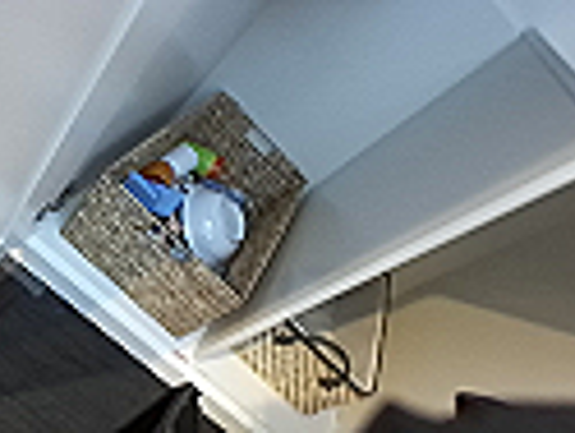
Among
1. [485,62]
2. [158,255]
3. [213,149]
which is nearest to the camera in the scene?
[158,255]

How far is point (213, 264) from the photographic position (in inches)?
33.57

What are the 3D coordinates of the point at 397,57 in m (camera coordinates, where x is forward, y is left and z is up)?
(0.867, -0.220, 0.320)

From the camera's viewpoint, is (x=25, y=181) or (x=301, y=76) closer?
(x=25, y=181)

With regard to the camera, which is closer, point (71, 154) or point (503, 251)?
point (71, 154)

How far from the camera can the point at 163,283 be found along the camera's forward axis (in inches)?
27.40

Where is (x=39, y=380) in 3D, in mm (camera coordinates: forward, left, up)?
(646, 416, -274)

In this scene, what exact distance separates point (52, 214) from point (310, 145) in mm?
593

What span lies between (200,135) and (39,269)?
49.1 cm

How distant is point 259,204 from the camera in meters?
1.096

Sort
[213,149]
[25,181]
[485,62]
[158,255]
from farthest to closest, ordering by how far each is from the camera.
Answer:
[213,149] > [485,62] > [158,255] > [25,181]

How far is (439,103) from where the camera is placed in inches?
33.72

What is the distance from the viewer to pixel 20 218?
58.3cm

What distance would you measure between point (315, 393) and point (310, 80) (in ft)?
2.212

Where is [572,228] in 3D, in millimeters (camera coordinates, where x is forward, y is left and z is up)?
(921, -593, -25)

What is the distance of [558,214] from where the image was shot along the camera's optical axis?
3.112 ft

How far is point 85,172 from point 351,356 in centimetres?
69.0

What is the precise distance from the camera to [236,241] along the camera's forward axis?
35.22 inches

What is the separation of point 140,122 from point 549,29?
786mm

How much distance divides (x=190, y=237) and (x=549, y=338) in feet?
2.208

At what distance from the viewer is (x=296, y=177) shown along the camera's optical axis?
41.49 inches

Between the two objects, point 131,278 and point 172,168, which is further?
point 172,168

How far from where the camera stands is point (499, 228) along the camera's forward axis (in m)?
0.998
